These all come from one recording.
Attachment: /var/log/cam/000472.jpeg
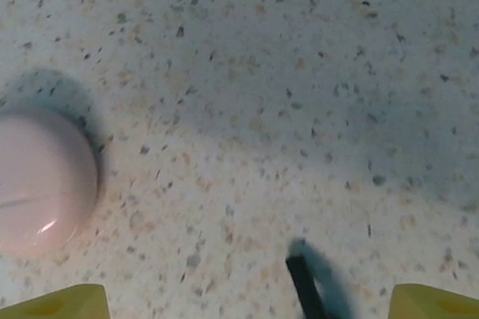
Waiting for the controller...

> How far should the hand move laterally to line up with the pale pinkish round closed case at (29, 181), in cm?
Left by 6.7 centimetres
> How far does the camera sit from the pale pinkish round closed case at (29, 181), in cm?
About 14.6 centimetres
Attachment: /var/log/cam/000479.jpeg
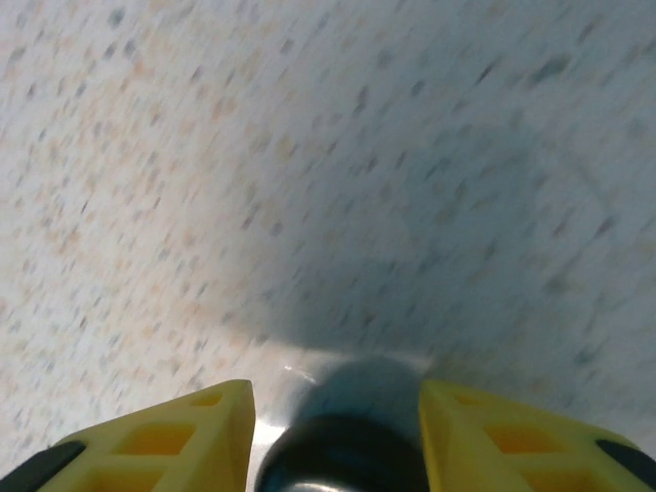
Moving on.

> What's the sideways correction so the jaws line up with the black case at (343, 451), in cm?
Right by 0.2 centimetres
